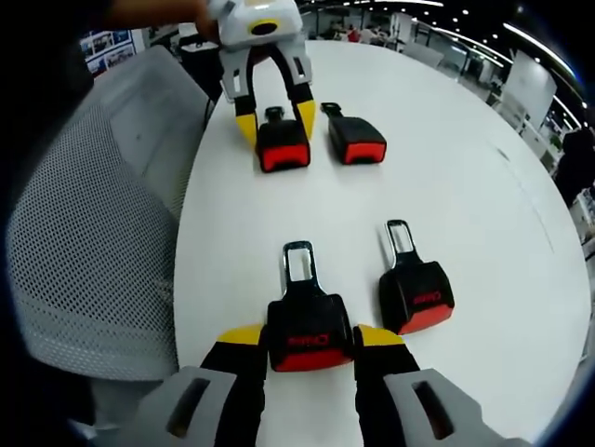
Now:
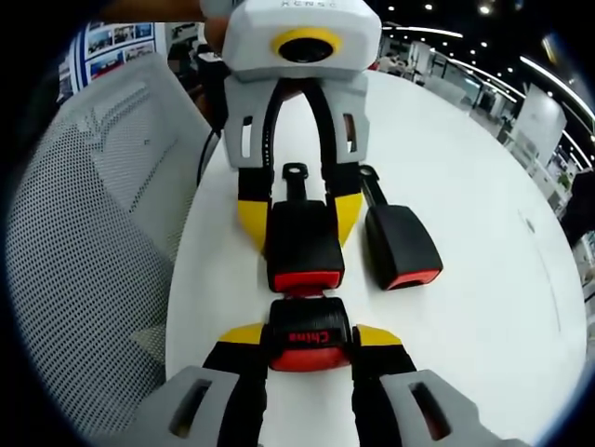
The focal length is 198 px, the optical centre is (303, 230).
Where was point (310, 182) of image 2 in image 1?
[285, 115]
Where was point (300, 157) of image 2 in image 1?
[277, 103]
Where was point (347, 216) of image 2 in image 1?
[307, 114]
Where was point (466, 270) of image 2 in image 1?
[424, 164]
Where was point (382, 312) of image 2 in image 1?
[345, 179]
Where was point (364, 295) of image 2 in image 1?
[331, 171]
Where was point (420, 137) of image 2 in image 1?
[387, 86]
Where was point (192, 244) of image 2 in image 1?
[202, 160]
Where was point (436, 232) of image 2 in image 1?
[392, 138]
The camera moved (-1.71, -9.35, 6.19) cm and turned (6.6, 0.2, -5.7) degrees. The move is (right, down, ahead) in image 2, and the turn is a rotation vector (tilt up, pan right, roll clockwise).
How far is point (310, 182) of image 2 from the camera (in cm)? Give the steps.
In image 1: (285, 115)
Lens distortion: too large to triangulate
Depth ≈ 23.0 cm
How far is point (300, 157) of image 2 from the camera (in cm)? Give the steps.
In image 1: (277, 103)
Lens distortion: too large to triangulate
Depth ≈ 26.2 cm
